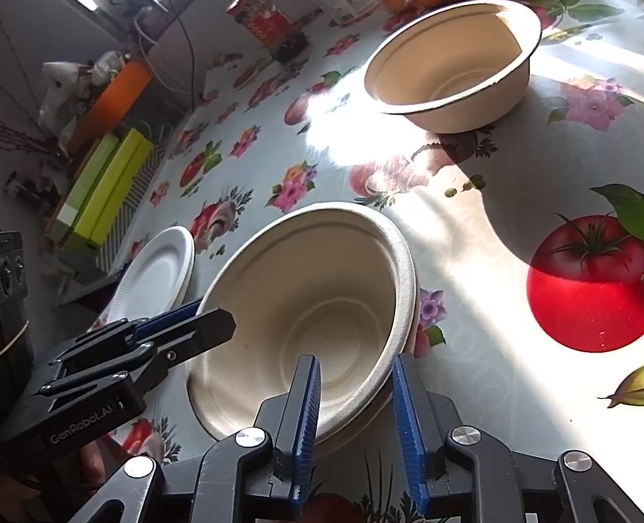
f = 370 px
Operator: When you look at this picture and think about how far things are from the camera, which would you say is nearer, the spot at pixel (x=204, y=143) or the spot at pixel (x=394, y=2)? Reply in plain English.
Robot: The spot at pixel (x=394, y=2).
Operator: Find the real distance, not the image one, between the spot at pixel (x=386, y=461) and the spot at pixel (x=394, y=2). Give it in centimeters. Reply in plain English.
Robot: Approximately 46.1 cm.
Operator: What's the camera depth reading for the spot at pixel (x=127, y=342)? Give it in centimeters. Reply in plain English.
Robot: I'd estimate 19.9 cm.
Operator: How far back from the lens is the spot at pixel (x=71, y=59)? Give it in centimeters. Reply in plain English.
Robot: 71.5 cm or so.
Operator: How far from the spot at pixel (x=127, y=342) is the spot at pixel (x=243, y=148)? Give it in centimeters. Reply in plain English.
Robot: Roughly 31.7 cm.
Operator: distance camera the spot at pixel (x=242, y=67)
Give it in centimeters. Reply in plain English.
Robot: It's 71.4 cm away.
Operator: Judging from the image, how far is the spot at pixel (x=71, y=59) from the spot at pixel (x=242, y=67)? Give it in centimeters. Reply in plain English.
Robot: Around 51.9 cm, point to point.
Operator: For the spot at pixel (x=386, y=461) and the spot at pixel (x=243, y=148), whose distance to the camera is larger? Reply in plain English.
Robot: The spot at pixel (x=243, y=148) is further.
